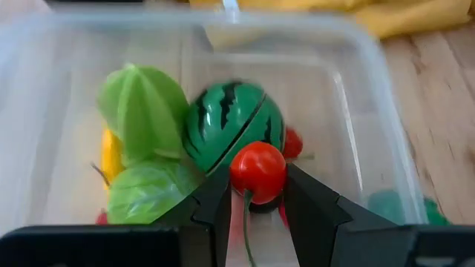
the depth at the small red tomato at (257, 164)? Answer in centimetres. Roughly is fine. roughly 9 cm
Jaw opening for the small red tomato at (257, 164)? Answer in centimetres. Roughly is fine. roughly 2 cm
